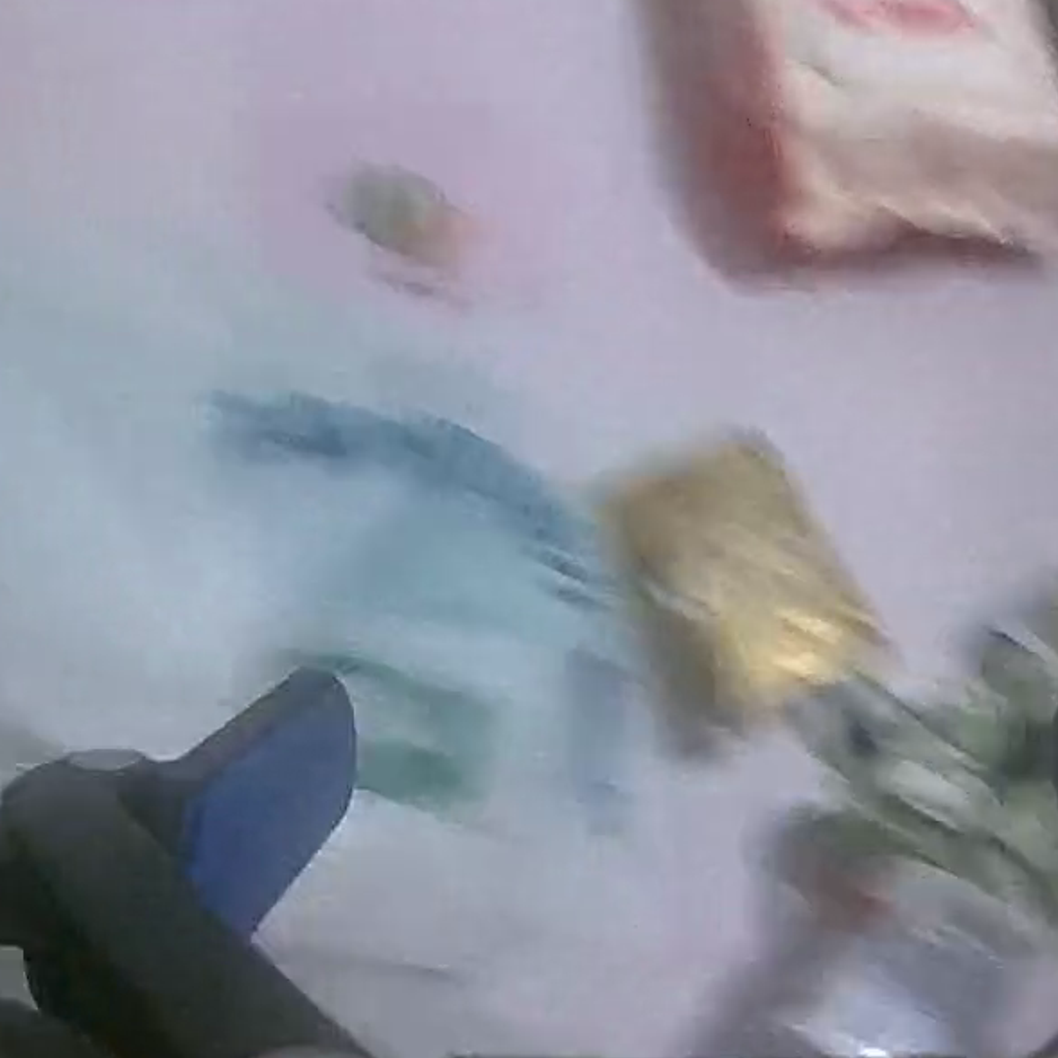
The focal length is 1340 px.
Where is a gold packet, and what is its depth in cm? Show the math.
Position in the image: (748, 575)
Edges: (664, 453), (794, 713)
Size in pixels = sqrt((794 - 664)**2 + (713 - 453)**2) = 291 px
Real size ~ 7.6 cm
Depth = focal length * real size / size in pixels = 1340 * 7.6 / 291 = 35.0 cm
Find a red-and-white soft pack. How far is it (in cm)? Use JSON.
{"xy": [891, 54], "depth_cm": 42.2}
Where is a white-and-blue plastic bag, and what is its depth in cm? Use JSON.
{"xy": [263, 521], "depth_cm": 25.0}
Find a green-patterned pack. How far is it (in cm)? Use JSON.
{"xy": [963, 755], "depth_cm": 32.9}
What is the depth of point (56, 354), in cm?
24.0
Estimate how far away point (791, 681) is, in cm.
32.6
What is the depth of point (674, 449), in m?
0.384
